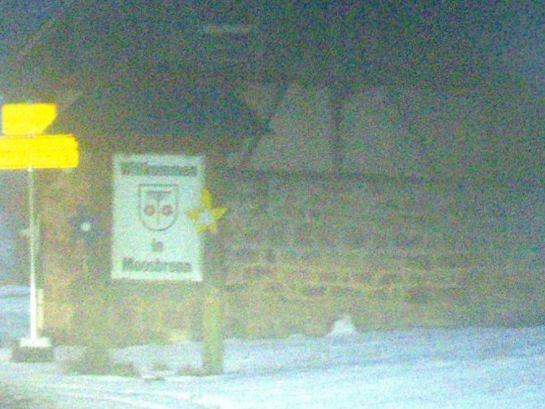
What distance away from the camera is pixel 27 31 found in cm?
3083

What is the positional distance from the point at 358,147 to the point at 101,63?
4.33m

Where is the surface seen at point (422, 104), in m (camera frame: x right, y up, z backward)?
(1.79, 1.19, -33.53)

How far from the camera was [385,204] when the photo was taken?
33.8m

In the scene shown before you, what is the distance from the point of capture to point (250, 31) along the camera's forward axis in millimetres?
34761

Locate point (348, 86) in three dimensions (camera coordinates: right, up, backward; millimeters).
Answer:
(914, 1416, -34027)

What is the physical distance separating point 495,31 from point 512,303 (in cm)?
318

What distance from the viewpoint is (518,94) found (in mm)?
32924

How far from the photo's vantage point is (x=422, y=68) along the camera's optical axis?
33.5 metres

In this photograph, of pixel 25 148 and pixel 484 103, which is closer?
pixel 25 148

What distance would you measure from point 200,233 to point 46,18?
4923 mm

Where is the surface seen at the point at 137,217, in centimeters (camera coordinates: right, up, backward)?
(-130, -13, -2697)

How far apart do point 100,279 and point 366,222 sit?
432cm

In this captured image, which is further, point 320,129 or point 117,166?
point 320,129

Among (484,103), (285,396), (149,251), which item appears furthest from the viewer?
(484,103)

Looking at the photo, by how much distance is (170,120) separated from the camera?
102 feet

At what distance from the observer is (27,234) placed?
3088cm

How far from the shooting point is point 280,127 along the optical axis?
3098 centimetres

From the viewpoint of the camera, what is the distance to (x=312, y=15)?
34.2 m

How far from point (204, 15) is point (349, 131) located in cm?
248

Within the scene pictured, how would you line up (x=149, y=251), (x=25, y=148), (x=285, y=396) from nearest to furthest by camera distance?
(x=285, y=396), (x=149, y=251), (x=25, y=148)

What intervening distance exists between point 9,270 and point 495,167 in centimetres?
610
